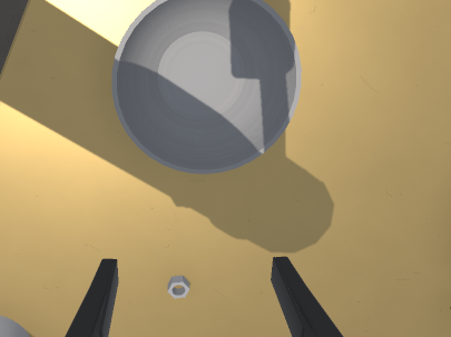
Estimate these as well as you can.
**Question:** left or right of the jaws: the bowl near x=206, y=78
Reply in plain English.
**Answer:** Going by the photo, right.

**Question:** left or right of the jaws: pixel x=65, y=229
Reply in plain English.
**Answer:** Going by the photo, left.

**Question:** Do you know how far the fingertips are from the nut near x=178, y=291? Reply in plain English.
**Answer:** approx 17.5 centimetres

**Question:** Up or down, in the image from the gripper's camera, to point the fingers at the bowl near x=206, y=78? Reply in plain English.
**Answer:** Up, as the camera sees it.

